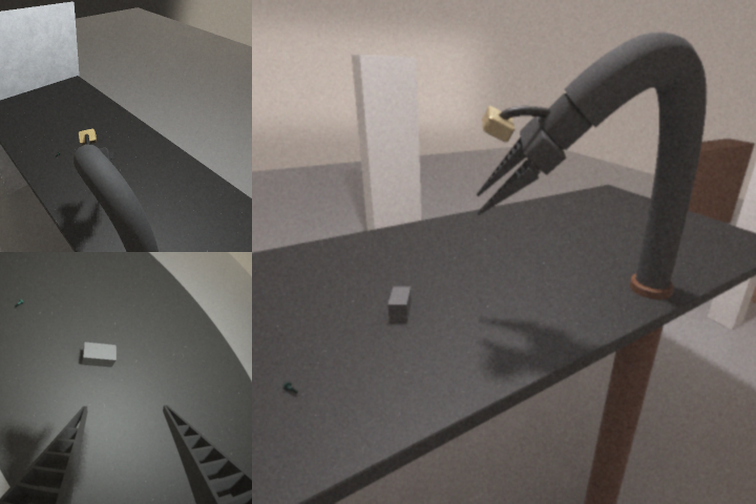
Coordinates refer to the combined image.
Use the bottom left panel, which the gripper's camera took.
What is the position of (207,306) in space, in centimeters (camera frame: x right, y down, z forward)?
(99.6, -82.3, 190.6)

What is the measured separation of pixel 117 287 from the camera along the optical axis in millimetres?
461

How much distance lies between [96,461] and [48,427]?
108 mm

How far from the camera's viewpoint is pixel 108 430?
0.34 meters

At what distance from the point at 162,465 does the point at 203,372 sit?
0.26 meters

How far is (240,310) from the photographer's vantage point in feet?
7.15

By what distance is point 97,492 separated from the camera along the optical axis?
0.960 feet

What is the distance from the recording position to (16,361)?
1.047 ft

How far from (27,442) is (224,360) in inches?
21.61

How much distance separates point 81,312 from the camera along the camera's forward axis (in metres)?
0.40

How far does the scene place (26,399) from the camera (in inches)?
12.04

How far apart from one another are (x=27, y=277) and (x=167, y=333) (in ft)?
1.36

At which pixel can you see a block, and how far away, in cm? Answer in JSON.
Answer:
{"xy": [99, 354], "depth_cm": 33.8}

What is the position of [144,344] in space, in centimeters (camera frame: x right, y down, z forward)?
(4.6, -7.9, 42.4)

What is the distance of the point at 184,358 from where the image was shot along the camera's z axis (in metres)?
0.45
